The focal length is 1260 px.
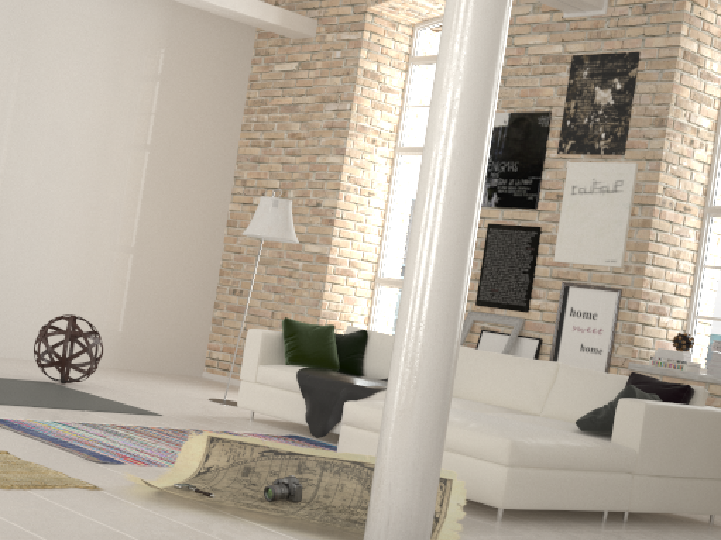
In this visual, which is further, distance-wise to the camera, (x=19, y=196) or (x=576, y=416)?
(x=19, y=196)

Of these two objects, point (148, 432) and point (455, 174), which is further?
point (148, 432)

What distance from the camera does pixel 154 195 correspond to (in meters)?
12.3

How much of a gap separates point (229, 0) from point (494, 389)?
4.85m

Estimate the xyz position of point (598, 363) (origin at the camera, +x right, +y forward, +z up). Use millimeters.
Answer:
(1732, 9769, -691)

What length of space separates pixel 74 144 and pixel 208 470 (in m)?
6.17

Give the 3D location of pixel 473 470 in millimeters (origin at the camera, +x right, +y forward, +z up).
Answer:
(545, 6428, -994)

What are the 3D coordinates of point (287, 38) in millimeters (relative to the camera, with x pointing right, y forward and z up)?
(-738, 12652, 2315)

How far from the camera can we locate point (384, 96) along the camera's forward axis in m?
12.2

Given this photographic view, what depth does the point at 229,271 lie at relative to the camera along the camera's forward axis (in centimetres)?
1281

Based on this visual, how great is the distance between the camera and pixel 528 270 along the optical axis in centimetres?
1029

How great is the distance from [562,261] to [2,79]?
5055 millimetres

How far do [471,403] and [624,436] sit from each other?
1258 millimetres

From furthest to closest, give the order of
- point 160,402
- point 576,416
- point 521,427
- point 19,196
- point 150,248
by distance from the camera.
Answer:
point 150,248 > point 19,196 > point 160,402 > point 576,416 > point 521,427

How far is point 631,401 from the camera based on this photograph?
7.13 meters

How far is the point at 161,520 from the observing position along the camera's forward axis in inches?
189

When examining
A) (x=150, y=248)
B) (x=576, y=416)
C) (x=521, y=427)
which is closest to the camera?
(x=521, y=427)

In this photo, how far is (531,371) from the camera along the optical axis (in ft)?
28.1

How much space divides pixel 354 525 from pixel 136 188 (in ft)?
23.6

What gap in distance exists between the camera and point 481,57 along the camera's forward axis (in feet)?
15.5

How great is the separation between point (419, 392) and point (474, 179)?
2.63ft

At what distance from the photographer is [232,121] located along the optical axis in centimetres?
1288

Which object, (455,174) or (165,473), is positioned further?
(165,473)
